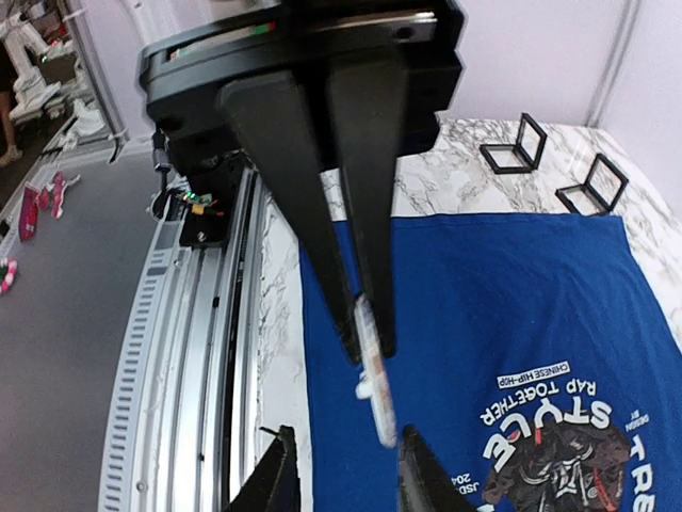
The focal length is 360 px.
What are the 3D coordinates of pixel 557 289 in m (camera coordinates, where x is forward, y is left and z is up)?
(0.381, -0.257, -0.041)

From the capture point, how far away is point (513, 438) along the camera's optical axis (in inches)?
11.05

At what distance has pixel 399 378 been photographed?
324 millimetres

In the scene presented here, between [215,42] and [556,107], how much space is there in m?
0.796

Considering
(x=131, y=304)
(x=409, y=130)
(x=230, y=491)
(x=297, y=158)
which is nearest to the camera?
(x=230, y=491)

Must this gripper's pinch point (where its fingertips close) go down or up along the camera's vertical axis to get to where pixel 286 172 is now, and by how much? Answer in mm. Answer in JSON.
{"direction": "up", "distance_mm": 72}

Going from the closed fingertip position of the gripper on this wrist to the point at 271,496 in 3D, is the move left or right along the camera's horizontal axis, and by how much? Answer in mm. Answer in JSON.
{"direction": "left", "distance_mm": 17}

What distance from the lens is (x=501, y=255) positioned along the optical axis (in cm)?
41.6

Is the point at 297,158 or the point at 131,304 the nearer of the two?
the point at 297,158

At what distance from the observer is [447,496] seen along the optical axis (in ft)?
0.212

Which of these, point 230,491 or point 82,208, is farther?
point 82,208

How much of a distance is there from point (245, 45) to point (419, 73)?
0.054 m

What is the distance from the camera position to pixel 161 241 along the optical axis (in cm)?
46.4

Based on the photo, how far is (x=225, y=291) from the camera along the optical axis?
0.411 m

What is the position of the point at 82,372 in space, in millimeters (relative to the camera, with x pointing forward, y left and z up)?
(339, 308, -140)

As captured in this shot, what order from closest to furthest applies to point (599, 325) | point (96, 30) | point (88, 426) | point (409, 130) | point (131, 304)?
1. point (409, 130)
2. point (88, 426)
3. point (599, 325)
4. point (131, 304)
5. point (96, 30)

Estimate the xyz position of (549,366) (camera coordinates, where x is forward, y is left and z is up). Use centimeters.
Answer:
(32.3, -21.4, -11.5)

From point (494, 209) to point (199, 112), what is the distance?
1.494ft

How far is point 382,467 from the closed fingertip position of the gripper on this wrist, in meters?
0.223

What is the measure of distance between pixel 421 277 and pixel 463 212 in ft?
0.426

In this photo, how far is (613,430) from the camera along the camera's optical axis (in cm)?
26.9

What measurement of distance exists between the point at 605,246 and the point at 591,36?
0.451 metres

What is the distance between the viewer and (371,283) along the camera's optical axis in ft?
0.292

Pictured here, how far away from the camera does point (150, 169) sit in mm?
575

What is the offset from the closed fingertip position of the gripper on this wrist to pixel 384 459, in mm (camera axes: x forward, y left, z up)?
(184, -34, -122)

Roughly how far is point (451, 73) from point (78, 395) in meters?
0.459

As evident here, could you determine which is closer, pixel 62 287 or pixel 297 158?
pixel 297 158
